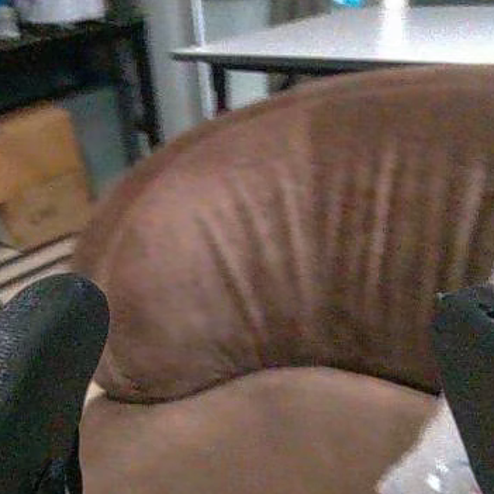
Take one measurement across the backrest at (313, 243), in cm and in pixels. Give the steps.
Real size ≈ 36.6 cm
Edge pixels: (308, 87), (317, 363)
Apparent size = √((317 - 308)² + (363 - 87)²) = 276 px
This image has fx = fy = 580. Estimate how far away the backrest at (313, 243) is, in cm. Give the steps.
Distance = focal length × real size / apparent size = 580 × 36.6 / 276 = 76.9 cm
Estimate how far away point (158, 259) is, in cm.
69.0
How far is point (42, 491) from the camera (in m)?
0.07
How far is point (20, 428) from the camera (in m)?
0.07
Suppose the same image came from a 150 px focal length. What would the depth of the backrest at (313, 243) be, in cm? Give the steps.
Distance = focal length × real size / apparent size = 150 × 36.6 / 276 = 19.9 cm
